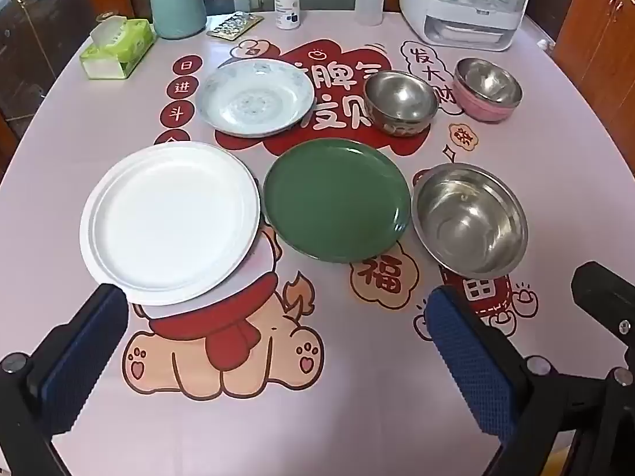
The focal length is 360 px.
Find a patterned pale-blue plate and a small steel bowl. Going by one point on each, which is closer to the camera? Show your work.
Patterned pale-blue plate: at (256, 97), depth ≈ 54.3 cm
Small steel bowl: at (401, 101), depth ≈ 49.3 cm
Comparison: 49.3 < 54.3
Closer to the camera: small steel bowl
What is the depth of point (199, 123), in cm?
52.5
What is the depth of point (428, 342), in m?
0.324
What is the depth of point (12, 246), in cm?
40.5
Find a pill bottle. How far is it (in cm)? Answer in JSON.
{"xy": [287, 3], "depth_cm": 63.5}
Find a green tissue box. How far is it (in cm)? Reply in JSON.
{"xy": [116, 48], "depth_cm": 58.0}
